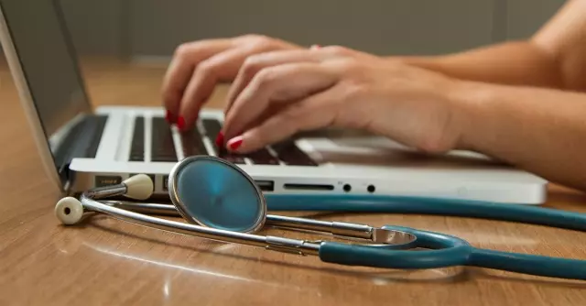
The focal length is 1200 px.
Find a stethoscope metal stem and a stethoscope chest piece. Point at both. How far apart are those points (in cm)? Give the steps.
Stethoscope metal stem: pixel (290, 223), depth ≈ 52.4 cm
Stethoscope chest piece: pixel (216, 194), depth ≈ 51.5 cm
Gap across the image ≈ 3.4 cm
Depth gap = 52.4 - 51.5 = 0.9 cm
Total distance = sqrt(gap across the image^2 + depth gap^2) = sqrt(3.4^2 + 0.9^2) = 3.5 cm
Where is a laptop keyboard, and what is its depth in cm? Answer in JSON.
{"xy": [200, 148], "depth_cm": 67.5}
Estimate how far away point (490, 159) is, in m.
0.681
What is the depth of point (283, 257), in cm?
48.6
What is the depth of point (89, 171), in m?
0.567
